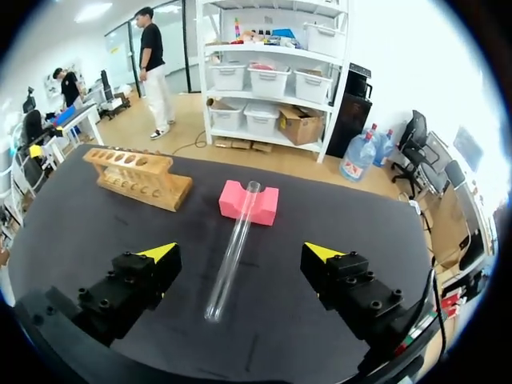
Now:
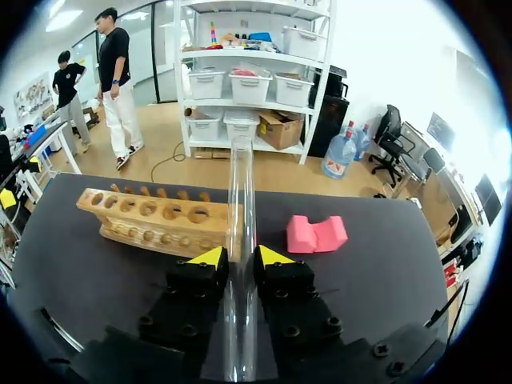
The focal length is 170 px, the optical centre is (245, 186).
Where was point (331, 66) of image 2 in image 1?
[354, 65]
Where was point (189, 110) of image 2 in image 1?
[211, 100]
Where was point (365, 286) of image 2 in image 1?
[297, 276]
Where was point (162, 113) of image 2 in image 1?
[191, 102]
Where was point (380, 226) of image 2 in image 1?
[348, 217]
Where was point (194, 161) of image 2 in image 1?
[214, 148]
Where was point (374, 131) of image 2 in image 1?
[398, 138]
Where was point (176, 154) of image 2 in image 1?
[198, 141]
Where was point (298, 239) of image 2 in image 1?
[222, 199]
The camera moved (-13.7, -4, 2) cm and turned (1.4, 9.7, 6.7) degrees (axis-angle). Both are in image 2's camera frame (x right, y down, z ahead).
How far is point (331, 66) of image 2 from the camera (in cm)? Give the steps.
In image 1: (354, 65)
Lens distortion: too large to triangulate
Depth by eye ≈ 119.8 cm
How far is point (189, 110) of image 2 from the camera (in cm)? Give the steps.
In image 1: (211, 100)
Lens distortion: too large to triangulate
Depth by eye ≈ 125.6 cm
